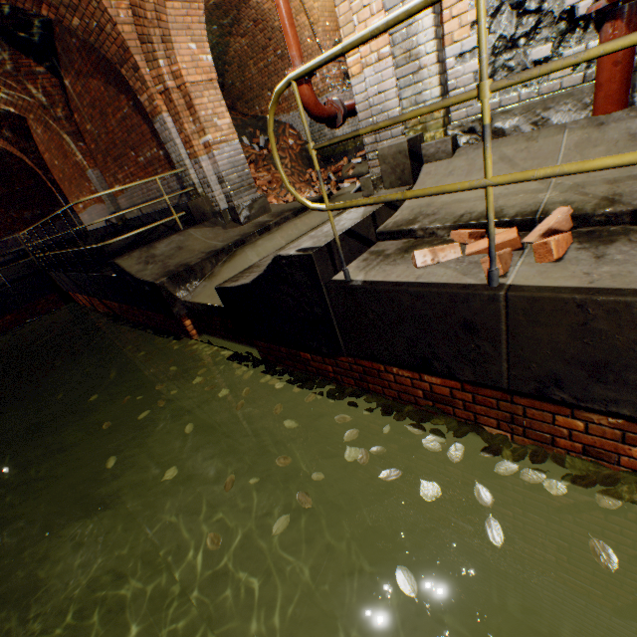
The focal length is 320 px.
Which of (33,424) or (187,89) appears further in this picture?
(33,424)

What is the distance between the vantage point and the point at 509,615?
12.0ft

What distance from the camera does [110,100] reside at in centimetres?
704

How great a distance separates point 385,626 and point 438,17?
7.06 m

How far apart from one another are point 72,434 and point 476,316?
1338cm

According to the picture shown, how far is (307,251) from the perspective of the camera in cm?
243

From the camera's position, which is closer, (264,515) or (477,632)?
(477,632)

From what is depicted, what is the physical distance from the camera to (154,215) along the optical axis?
28.0 feet

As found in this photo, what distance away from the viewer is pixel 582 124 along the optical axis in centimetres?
262

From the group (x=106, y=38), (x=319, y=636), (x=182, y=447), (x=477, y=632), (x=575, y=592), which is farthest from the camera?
(x=182, y=447)

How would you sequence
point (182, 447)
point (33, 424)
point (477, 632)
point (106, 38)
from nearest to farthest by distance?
point (477, 632) < point (106, 38) < point (182, 447) < point (33, 424)

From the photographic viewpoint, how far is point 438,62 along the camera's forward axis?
10.1 feet

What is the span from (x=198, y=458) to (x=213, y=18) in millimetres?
11458

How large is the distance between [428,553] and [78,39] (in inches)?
442

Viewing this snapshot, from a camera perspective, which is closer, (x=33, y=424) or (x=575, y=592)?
(x=575, y=592)

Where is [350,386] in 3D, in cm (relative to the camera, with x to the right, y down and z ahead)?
(32, 68, 317)

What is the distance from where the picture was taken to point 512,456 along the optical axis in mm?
2143

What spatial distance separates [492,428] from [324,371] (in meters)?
1.59

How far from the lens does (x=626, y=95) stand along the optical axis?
247 cm

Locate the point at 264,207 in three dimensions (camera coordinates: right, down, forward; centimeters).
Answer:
(-116, -238, 682)

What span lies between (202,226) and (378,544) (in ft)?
20.7

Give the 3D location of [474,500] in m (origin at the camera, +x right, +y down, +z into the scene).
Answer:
(1.44, 1.68, 2.94)

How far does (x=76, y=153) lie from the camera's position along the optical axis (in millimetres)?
9109
